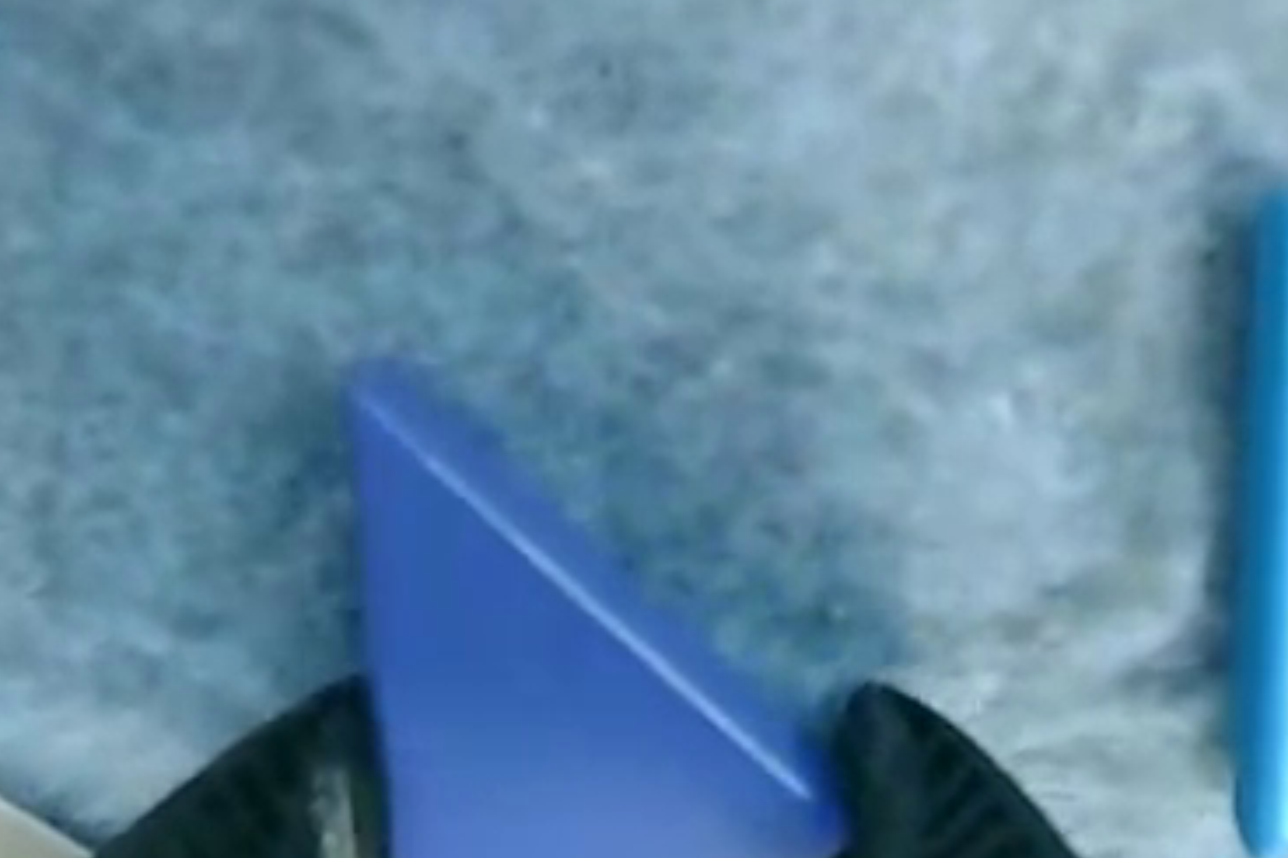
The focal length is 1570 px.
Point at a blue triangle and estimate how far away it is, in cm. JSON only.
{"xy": [603, 800], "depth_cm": 11.0}
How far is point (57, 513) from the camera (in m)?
0.115
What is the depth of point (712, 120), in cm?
10.5
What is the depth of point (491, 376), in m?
0.111
